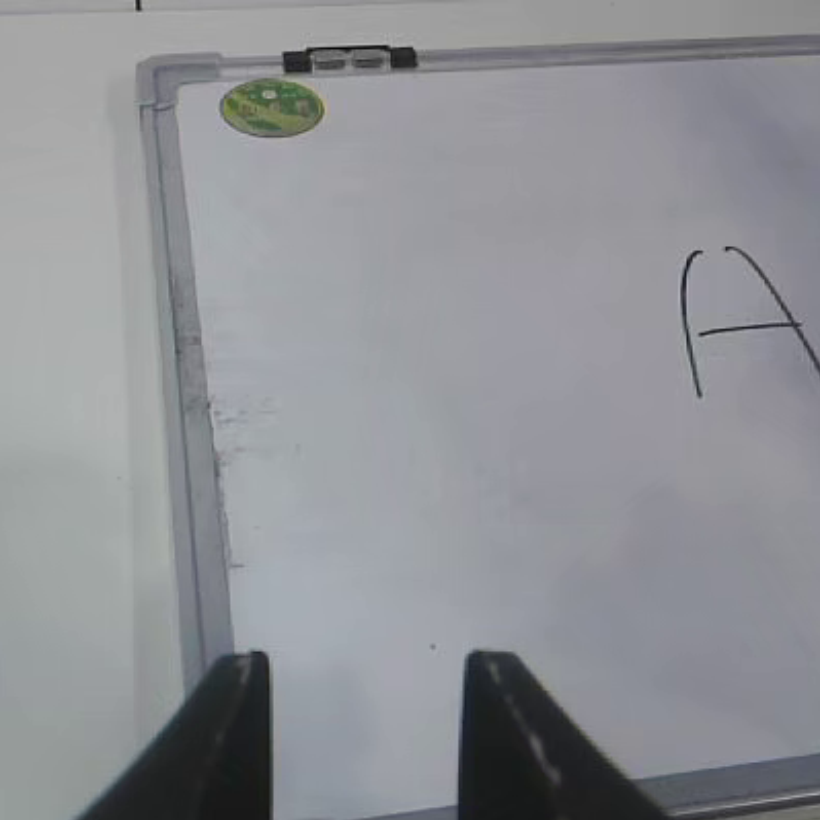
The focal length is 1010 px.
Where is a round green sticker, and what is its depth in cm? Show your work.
Position in the image: (268, 107)
Edges: (220, 107), (323, 107)
Size in the image = 323 - 220 = 103 px
Actual size ≈ 5.5 cm
Depth = focal length · actual size / size in the image = 1010 · 5.5 / 103 = 53.9 cm
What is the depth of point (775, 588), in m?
0.37
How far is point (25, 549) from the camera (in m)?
0.37
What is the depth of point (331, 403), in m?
0.41
